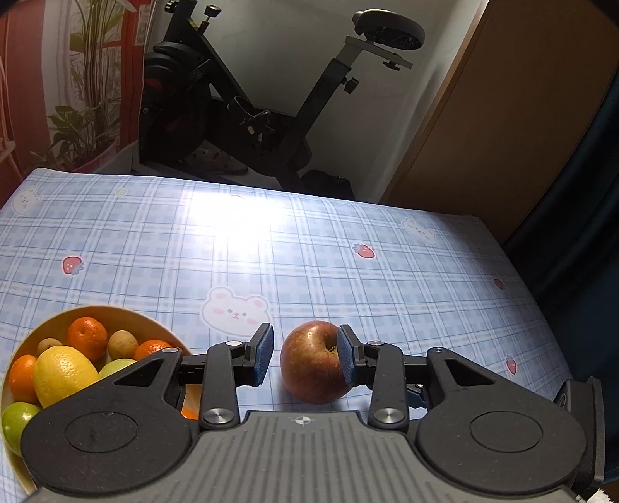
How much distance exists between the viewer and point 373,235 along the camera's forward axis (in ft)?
1.301

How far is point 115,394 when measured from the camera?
0.061 metres

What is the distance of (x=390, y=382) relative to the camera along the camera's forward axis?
74mm

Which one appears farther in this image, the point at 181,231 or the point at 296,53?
the point at 296,53

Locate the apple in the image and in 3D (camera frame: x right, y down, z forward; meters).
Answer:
[310, 381], at (0.004, 0.083, 0.191)

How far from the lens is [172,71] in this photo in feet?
2.475

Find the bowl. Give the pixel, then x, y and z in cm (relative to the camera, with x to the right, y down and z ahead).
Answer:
[97, 309], at (-17.0, 3.8, 19.1)

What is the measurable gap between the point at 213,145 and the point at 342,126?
21.26 inches

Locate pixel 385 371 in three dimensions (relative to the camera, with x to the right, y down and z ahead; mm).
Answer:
(24, 33, 81)

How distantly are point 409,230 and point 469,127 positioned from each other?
0.841ft

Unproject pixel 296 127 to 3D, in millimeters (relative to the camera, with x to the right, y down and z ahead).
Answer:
(-26, -427, 845)

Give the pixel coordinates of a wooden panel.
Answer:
[503, 116]

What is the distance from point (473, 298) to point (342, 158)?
38.00 inches

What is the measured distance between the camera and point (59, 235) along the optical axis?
0.806 ft

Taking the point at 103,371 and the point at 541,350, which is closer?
the point at 103,371

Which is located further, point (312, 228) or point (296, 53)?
point (296, 53)

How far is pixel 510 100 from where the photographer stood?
37.4 centimetres

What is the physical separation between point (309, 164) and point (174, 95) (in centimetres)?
65.1

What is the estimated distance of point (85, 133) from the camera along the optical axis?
1.982 feet

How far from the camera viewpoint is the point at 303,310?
28.6cm
